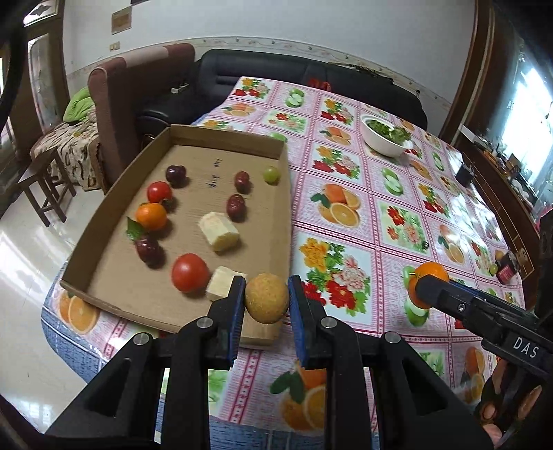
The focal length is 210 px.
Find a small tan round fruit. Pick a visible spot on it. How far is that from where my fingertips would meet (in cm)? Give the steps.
Where the fingertips would meet: pixel (266, 283), depth ≈ 13.1 cm
Small tan round fruit: pixel (266, 298), depth ≈ 9.7 cm
Forward = object depth - fingertip depth = 9.7 - 13.1 = -3.4 cm
Right of the fingertips ≈ 0.0 cm
Down from the fingertips ≈ -0.2 cm
Distance = sqrt(forward^2 + right^2 + down^2) = sqrt((-3.4)^2 + 0.0^2 + (-0.2)^2) = 3.4 cm
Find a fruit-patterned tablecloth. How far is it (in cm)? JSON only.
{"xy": [346, 208], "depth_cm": 28.5}
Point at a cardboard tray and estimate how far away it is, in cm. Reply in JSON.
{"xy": [103, 211], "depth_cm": 18.1}
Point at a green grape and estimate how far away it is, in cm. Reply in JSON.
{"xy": [271, 173], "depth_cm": 28.1}
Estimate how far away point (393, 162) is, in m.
0.40
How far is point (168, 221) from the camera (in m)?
0.22
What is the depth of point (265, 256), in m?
0.21
